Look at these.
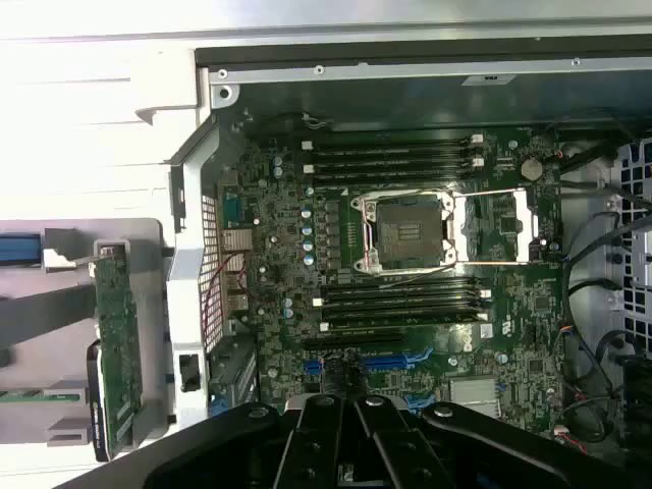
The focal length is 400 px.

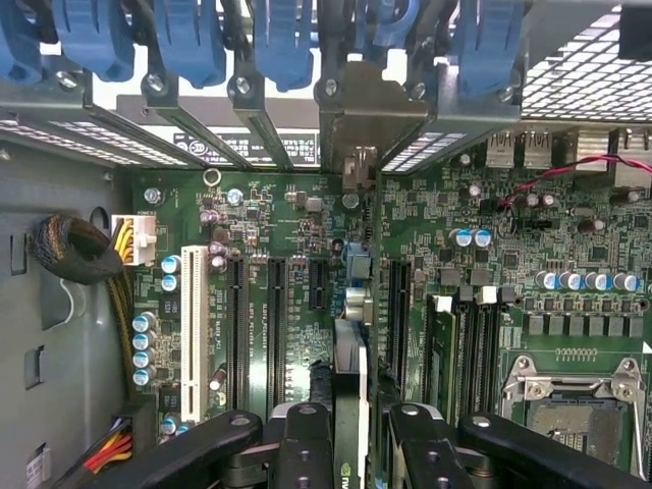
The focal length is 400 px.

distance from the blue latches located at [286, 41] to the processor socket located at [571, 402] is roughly 224mm
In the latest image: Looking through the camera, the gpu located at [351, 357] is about 136mm away.
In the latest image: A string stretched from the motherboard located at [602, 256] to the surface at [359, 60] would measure 181mm.
